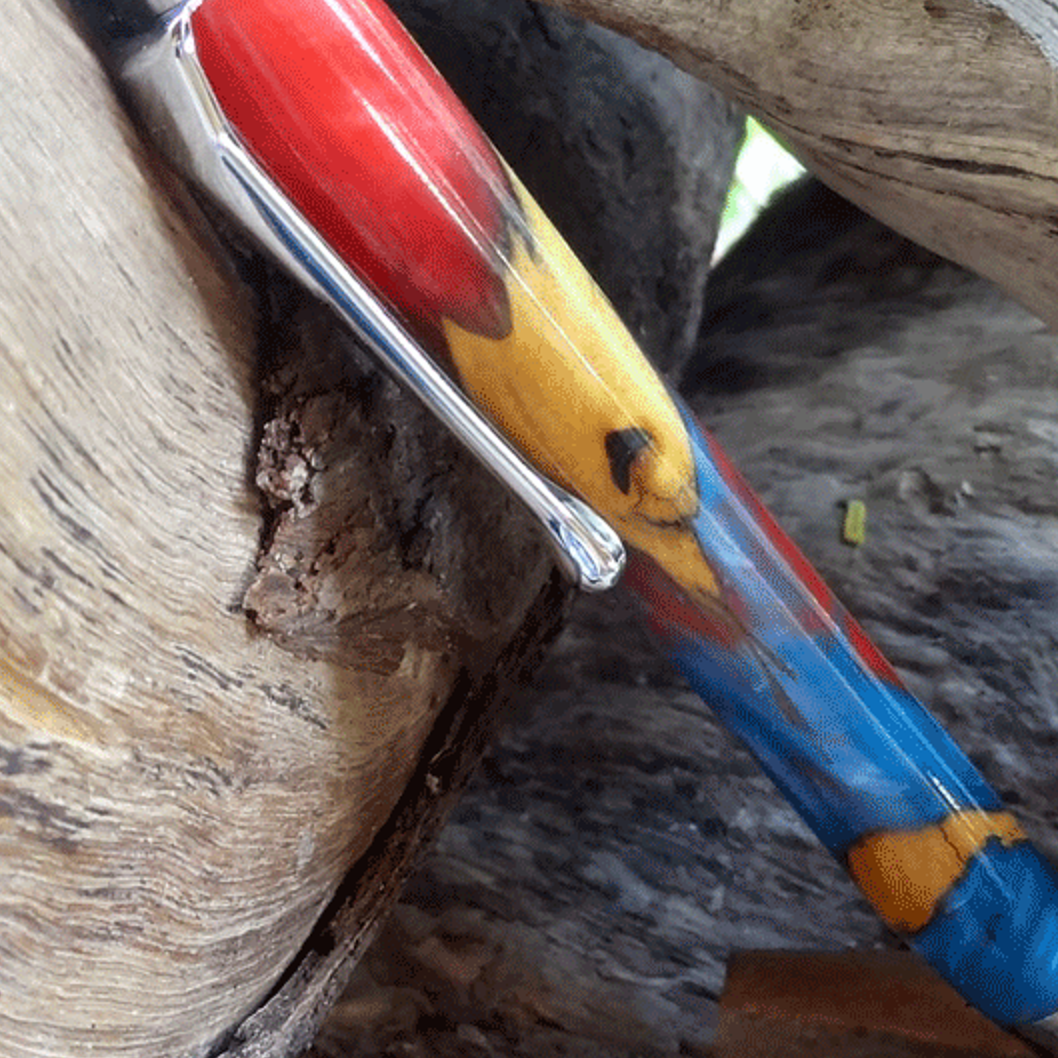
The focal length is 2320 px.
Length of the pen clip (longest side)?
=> 5.0 cm
